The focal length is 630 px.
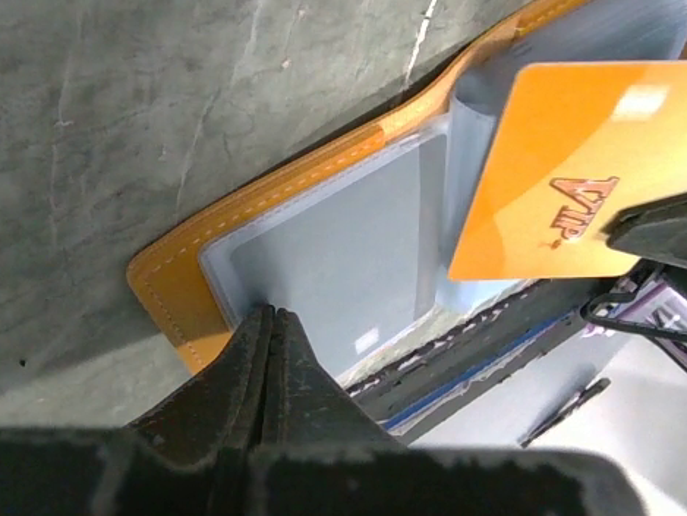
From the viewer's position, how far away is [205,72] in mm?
97

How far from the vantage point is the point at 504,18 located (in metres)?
0.141

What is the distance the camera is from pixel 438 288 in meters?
0.202

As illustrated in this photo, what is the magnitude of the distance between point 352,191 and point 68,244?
62 millimetres

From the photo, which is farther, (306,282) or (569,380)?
(569,380)

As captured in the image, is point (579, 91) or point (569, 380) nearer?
point (579, 91)

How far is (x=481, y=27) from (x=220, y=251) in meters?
0.074

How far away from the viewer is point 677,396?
1042mm

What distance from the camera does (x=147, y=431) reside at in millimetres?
77

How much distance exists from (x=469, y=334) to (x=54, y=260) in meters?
0.234

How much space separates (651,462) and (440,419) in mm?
891

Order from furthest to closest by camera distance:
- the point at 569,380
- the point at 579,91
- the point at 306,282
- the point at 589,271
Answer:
the point at 569,380 > the point at 589,271 > the point at 306,282 > the point at 579,91

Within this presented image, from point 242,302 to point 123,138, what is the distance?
0.054 meters

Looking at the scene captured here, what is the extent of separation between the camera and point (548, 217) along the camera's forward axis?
0.536ft

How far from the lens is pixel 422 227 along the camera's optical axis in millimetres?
169

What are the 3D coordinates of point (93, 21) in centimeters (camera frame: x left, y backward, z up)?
(3.3, -7.9, 3.1)

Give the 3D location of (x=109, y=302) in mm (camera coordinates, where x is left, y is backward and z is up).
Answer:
(46, -120, -9)

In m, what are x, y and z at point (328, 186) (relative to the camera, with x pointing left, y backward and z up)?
(0.003, -0.134, 0.015)

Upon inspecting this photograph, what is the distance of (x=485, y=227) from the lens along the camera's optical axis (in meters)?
0.166

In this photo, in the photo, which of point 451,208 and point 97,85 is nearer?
point 97,85

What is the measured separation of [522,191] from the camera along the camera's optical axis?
154 mm

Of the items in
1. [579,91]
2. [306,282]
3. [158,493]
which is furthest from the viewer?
[306,282]

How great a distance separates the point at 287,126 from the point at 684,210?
0.101m
